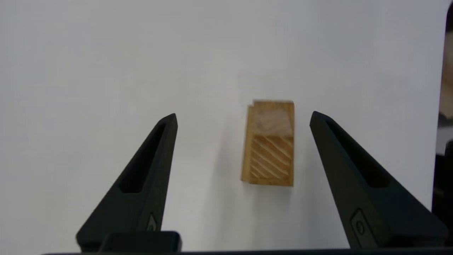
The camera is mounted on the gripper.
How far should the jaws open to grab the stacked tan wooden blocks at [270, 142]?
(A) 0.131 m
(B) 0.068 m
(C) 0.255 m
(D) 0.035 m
D

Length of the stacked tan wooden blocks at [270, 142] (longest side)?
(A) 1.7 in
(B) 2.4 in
B

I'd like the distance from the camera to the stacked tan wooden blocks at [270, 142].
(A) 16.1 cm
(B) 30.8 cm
A

